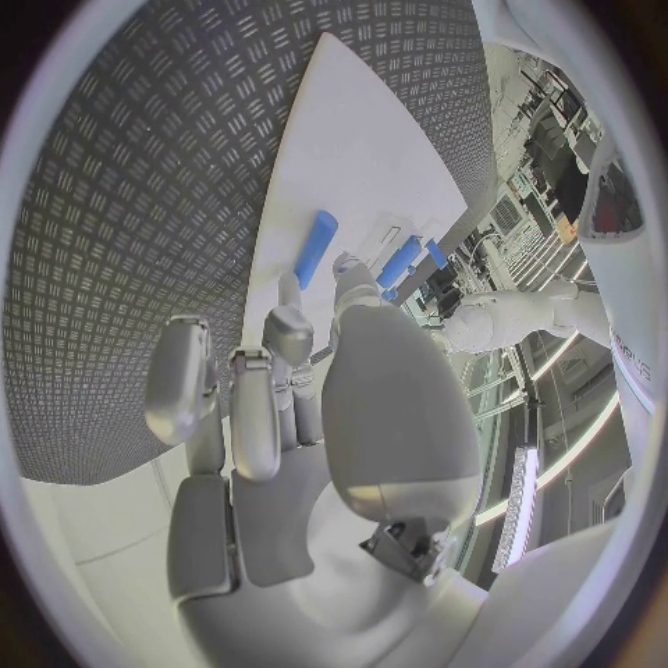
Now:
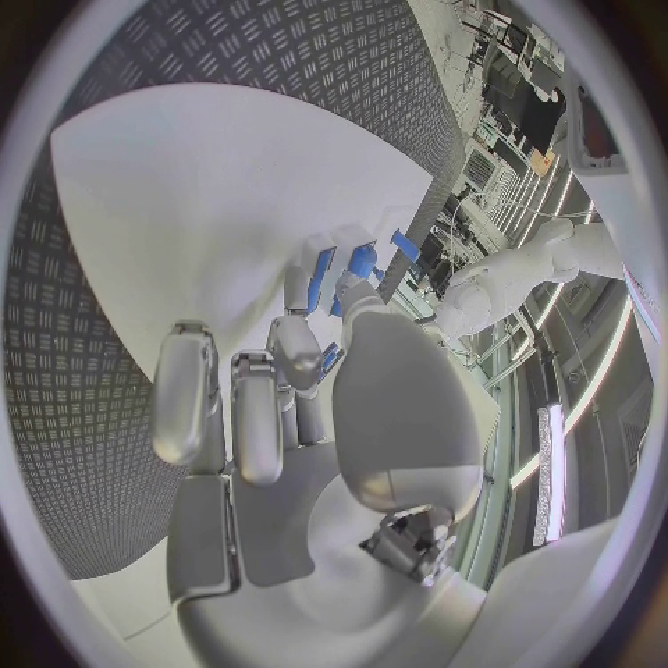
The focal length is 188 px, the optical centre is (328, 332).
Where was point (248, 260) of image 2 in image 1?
[354, 207]
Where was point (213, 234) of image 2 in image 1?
[350, 176]
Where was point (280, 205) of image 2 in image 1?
[384, 182]
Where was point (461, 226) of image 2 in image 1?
[479, 260]
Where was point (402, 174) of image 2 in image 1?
[448, 196]
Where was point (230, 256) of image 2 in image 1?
[348, 197]
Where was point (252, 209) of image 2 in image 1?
[372, 175]
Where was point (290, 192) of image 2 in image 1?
[391, 177]
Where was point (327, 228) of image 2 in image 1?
[396, 213]
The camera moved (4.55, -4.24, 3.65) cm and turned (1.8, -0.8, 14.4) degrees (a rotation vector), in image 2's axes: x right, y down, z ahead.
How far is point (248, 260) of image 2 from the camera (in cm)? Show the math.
Match in image 1: (354, 207)
Lens distortion: too large to triangulate
Depth by eye: about 9.3 cm
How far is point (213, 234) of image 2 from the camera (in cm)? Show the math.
Match in image 1: (350, 176)
Lens distortion: too large to triangulate
Depth by eye: about 6.9 cm
